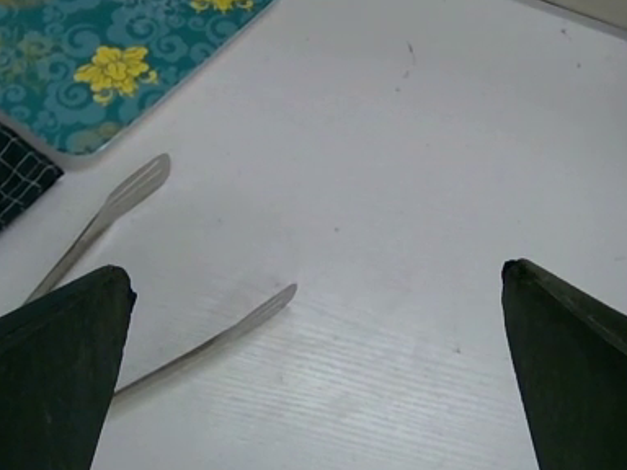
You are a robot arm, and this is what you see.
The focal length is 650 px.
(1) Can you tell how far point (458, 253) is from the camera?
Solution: 0.494 m
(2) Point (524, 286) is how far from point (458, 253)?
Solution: 0.369 m
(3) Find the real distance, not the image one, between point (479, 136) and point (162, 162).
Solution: 0.267 m
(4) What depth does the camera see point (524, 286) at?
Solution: 0.131 m
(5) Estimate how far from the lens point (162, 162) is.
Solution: 0.478 m
